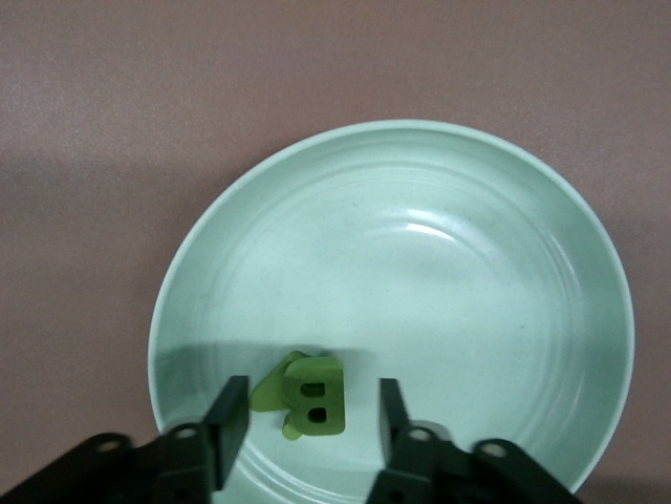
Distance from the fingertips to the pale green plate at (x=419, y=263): 77 millimetres.
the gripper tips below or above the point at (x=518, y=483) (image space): Above.
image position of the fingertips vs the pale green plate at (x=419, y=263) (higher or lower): Lower.
